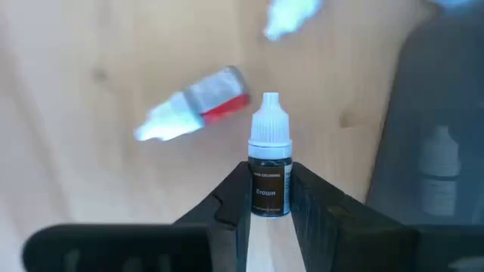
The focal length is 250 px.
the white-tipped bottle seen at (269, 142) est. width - 1.6 cm
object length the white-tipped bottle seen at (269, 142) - 4.8 cm
